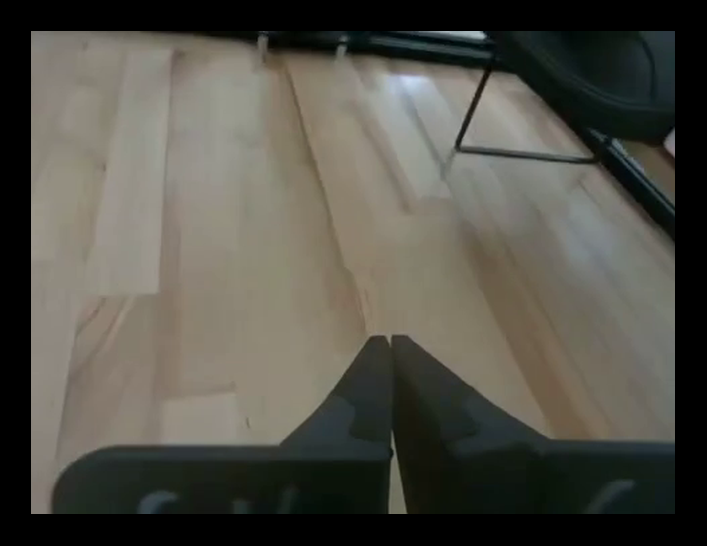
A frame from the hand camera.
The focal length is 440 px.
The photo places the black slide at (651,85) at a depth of 24.4 cm.
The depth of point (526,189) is 47.7 cm.
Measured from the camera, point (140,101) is 44.2 cm away.
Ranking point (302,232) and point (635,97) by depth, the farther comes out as point (302,232).
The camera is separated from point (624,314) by 38.2 cm.
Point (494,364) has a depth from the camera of 31.9 cm.
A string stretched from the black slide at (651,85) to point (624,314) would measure 21.1 cm.
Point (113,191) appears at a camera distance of 35.4 cm.
